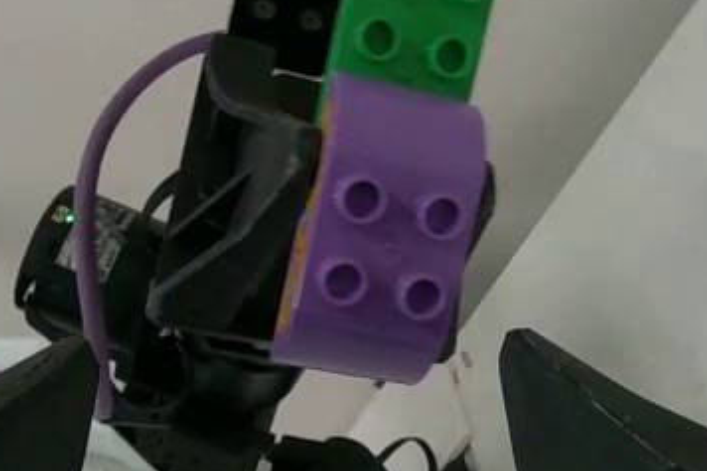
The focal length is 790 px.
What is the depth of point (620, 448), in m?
0.088
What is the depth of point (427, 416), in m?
0.673
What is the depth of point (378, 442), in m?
0.750
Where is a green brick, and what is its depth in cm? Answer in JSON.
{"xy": [416, 2], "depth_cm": 15.3}
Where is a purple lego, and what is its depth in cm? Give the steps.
Position in the image: (386, 225)
Opposite edges: (354, 374), (415, 93)
Span in the image = √((415 − 354)² + (374 − 93)²) = 288 px
Physical span ≈ 5.5 cm
Depth = focal length × physical span / span in the image = 790 × 5.5 / 288 = 15.1 cm
